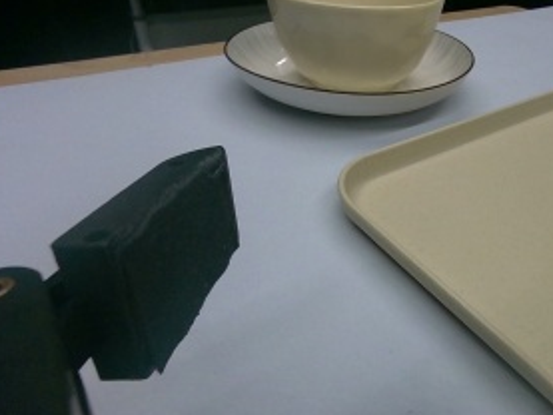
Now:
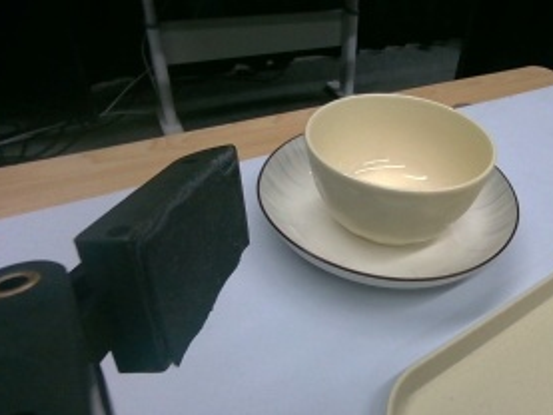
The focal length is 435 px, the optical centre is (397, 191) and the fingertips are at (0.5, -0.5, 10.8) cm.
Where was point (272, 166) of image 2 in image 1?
[241, 41]
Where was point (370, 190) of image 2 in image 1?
[324, 12]
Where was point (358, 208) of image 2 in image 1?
[316, 45]
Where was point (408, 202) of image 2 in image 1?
[360, 22]
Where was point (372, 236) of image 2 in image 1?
[336, 84]
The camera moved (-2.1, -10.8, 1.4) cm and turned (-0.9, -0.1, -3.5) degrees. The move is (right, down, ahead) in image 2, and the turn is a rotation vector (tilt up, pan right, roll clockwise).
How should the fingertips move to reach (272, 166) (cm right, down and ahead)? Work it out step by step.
Same point in image 1: (241, 41)
Lens distortion: small
With the camera's turn undone = (241, 41) rotated by (0.9, 0.1, 3.5) degrees = (251, 24)
Disparity in y = 24 - 166 = -142 px
Pixels from centre = 24 - 191 = -167 px
Depth = (focal length · move down - pixels from centre · move ahead) / disparity = (435 · (-10.8) - (-167) · 1.4) / (-142) = (-4698 - (-233.8)) / (-142) = -4464.2 / (-142) = 31.4 cm
Right of the camera = (x - centre x) · depth / focal length = (272 - 397) · 31.4 / 435 = -9.0 cm
Down from the camera = (y - centre y) · depth / focal length = (166 - 191) · 31.4 / 435 = -1.8 cm
From the fingertips = (right, down, depth) - fingertips = (-9.0, -1.8, 31.4) - (0.5, -0.5, 10.8) = (-9.5, -1.3, 20.6) cm
Would closing now pinch that exact spot? no
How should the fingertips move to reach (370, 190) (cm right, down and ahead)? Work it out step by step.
Same point in image 1: (324, 12)
Lens distortion: small
With the camera's turn undone = (324, 12) rotated by (0.9, 0.1, 3.5) degrees = (336, 0)
Disparity in y = 0 - 190 = -190 px
Pixels from centre = 0 - 191 = -191 px
Depth = (focal length · move down - pixels from centre · move ahead) / disparity = (435 · (-10.8) - (-191) · 1.4) / (-190) = (-4698 - (-267.4)) / (-190) = -4430.6 / (-190) = 23.3 cm
Right of the camera = (x - centre x) · depth / focal length = (370 - 397) · 23.3 / 435 = -1.4 cm
Down from the camera = (y - centre y) · depth / focal length = (190 - 191) · 23.3 / 435 = -0.1 cm
From the fingertips = (right, down, depth) - fingertips = (-1.4, -0.1, 23.3) - (0.5, -0.5, 10.8) = (-1.9, 0.4, 12.5) cm
Would closing now pinch that exact spot? no
